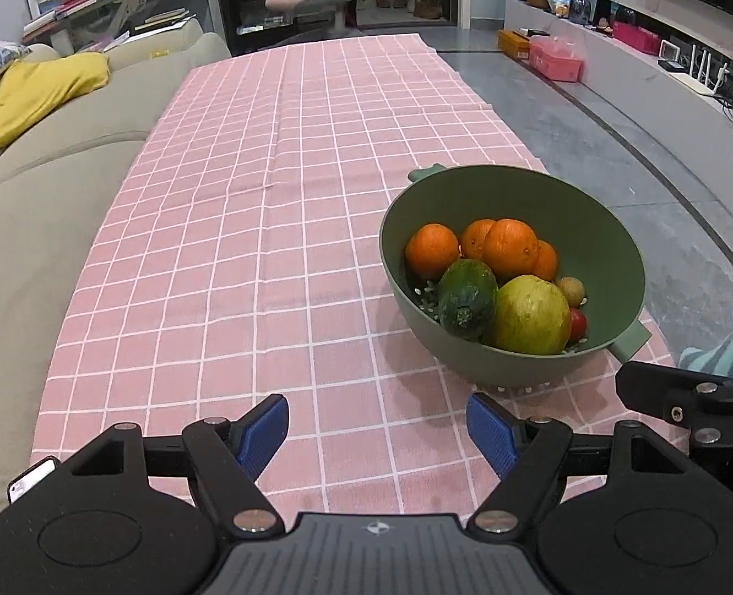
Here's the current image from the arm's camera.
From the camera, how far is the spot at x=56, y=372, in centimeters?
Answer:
The depth is 31.8 cm.
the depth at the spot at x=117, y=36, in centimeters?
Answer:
About 133.2 cm from the camera.
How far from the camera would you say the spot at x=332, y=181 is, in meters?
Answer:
It's roughly 0.464 m from the lens.
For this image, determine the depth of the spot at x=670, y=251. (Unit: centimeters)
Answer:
90.8 cm.
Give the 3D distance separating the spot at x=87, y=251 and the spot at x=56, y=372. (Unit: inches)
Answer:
approx 7.7 in
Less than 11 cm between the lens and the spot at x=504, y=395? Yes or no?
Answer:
No
